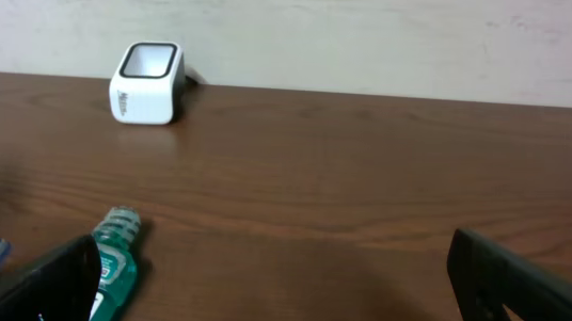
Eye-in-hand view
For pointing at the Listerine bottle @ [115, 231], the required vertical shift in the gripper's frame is down.
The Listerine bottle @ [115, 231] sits 22.8 centimetres from the gripper's fingertips.
